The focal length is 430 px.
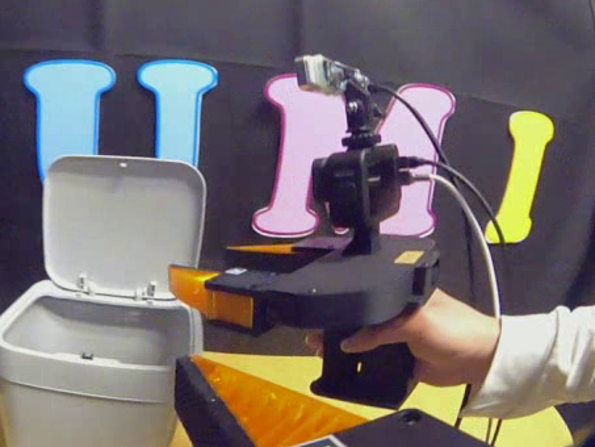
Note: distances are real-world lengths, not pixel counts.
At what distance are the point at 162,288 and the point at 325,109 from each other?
0.425 m

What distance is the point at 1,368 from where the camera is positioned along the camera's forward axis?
33.3cm

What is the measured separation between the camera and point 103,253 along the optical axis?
480 millimetres

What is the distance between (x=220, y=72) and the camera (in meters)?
0.657

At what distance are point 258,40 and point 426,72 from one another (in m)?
0.331

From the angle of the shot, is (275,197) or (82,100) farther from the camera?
(275,197)

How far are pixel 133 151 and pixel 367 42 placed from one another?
0.474m

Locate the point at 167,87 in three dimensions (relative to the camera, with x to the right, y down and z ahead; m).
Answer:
(-0.205, -0.255, 0.637)

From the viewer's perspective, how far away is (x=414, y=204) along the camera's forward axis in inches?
31.41

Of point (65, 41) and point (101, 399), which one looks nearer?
point (101, 399)

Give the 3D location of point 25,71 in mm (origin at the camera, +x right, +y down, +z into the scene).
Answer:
(-446, -296, 557)

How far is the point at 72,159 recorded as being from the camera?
415 millimetres

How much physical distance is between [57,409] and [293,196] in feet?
1.724

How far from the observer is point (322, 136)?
28.32 inches

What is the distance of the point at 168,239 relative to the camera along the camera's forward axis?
49.3 centimetres

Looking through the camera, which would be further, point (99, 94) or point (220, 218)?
point (220, 218)

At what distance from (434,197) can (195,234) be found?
508 mm

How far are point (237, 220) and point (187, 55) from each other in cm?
33.1

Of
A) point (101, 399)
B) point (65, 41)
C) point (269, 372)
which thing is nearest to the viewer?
point (101, 399)

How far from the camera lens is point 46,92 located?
578 millimetres

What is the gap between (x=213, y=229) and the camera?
73.2 centimetres

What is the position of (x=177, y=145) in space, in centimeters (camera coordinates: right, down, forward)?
(-19.7, -14.8, 66.9)

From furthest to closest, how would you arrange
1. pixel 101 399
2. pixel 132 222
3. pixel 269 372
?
pixel 269 372 → pixel 132 222 → pixel 101 399
